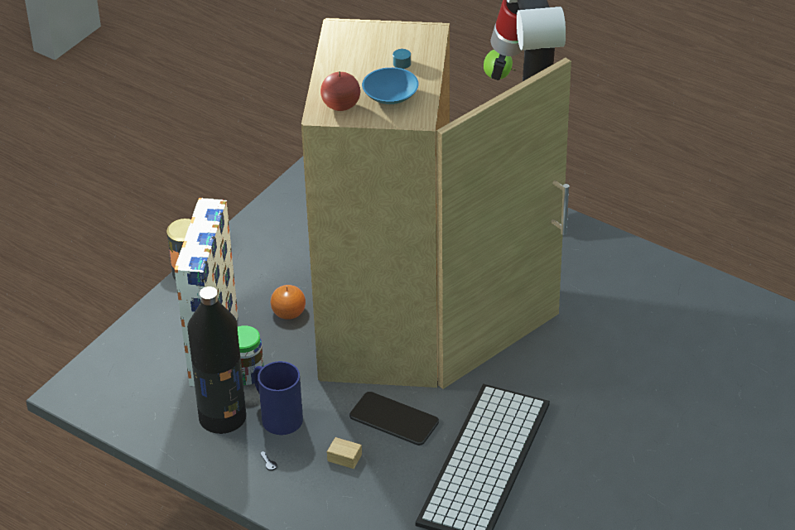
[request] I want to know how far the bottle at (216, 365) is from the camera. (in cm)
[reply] approximately 350 cm
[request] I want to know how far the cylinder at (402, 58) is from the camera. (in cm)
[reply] approximately 340 cm
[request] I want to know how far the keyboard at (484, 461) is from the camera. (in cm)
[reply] approximately 353 cm
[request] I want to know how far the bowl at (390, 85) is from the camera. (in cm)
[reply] approximately 337 cm
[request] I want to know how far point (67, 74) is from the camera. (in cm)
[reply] approximately 572 cm
